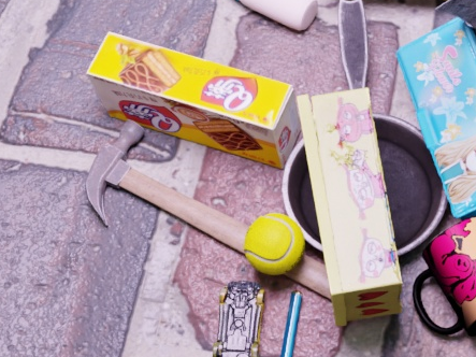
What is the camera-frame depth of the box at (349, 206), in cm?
102.6
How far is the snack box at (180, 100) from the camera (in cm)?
114.2
